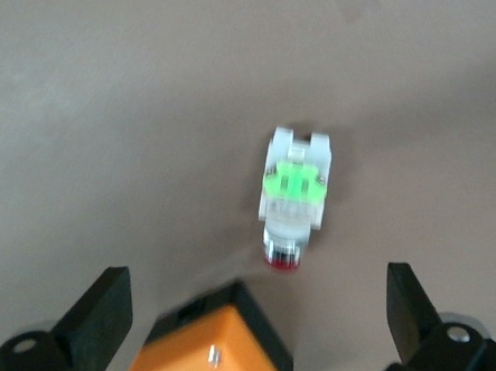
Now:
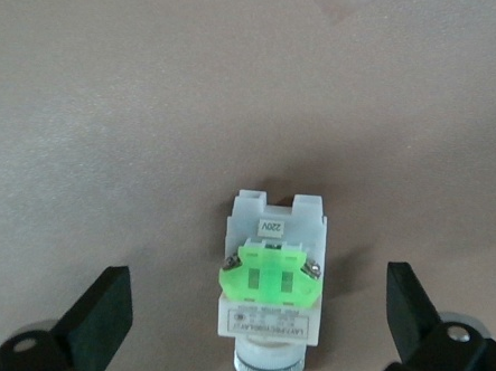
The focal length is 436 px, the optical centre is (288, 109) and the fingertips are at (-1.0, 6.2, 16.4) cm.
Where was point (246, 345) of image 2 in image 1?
[274, 223]
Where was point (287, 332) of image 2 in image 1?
[302, 216]
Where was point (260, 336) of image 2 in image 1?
[284, 218]
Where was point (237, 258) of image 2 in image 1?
[275, 169]
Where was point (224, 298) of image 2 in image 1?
[264, 193]
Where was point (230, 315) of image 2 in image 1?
[267, 203]
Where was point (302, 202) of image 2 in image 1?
[317, 138]
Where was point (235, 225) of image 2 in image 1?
[273, 148]
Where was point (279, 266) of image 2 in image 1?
[300, 175]
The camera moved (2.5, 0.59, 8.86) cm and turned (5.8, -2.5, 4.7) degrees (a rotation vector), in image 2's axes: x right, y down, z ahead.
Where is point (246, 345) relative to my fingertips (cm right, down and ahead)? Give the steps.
Match in image 1: (274, 223)
Lens distortion: small
With the camera's turn undone = (274, 223) rotated by (-5.8, 2.5, -4.7) degrees = (304, 272)
Shift in y = 272 - 345 = -73 px
Pixels from centre = 272 - 109 = 163 px
Depth = (focal length * move down - pixels from centre * move ahead) / shift = (436 * 0.59 - 163 * 8.86) / (-73) = (257.24 - 1444.18) / (-73) = -1186.94 / (-73) = 16.3 cm
Right of the camera = (x - centre x) * depth / focal length = (246 - 288) * 16.3 / 436 = -1.6 cm
Down from the camera = (y - centre y) * depth / focal length = (345 - 109) * 16.3 / 436 = 8.8 cm
From the fingertips = (right, down, depth) - fingertips = (-1.6, 8.8, 16.3) - (-1.0, 6.2, 16.4) = (-0.6, 2.6, -0.1) cm
Is that point where the fingertips would close? no
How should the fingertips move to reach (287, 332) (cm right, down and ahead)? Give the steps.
Match in image 1: (302, 216)
Lens distortion: small
With the camera's turn undone = (302, 216) rotated by (-5.8, 2.5, -4.7) degrees = (333, 262)
Shift in y = 262 - 332 = -70 px
Pixels from centre = 262 - 109 = 153 px
Depth = (focal length * move down - pixels from centre * move ahead) / shift = (436 * 0.59 - 153 * 8.86) / (-70) = (257.24 - 1355.58) / (-70) = -1098.34 / (-70) = 15.7 cm
Right of the camera = (x - centre x) * depth / focal length = (287 - 288) * 15.7 / 436 = 0.0 cm
Down from the camera = (y - centre y) * depth / focal length = (332 - 109) * 15.7 / 436 = 8.0 cm
From the fingertips = (right, down, depth) - fingertips = (0.0, 8.0, 15.7) - (-1.0, 6.2, 16.4) = (1.0, 1.8, -0.7) cm
Is that point where the fingertips would close? no
